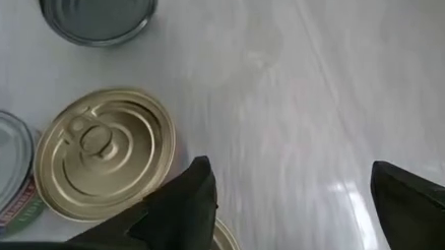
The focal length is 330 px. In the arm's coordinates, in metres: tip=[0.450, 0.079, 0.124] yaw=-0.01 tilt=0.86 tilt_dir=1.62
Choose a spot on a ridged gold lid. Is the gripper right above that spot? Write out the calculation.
Ridged gold lid: at (103, 151)
Going straight down, the gripper lands at: (295, 231)
Error right in the picture ≈ -0.115 m
Error up in the picture ≈ 0.040 m
Picture right, in the arm's axes = (cos(yaw), sin(yaw)) = (cos(-0.01), sin(-0.01)) = (1.000, -0.010)
Picture up, in the arm's axes = (-sin(yaw), cos(yaw)) = (0.010, 1.000)
Move = error right × picture right + error up × picture up = -0.115 × (1.000, -0.010) + 0.040 × (0.010, 1.000) = (-0.115, 0.041) m
New position = tip + move = (0.450, 0.079) + (-0.115, 0.041) = (0.335, 0.120) m
Length of the move = √((-0.115)² + 0.041²) = 0.122 m
Lined up (within 0.02 m)? 0.122 ≥ 0.02, so no
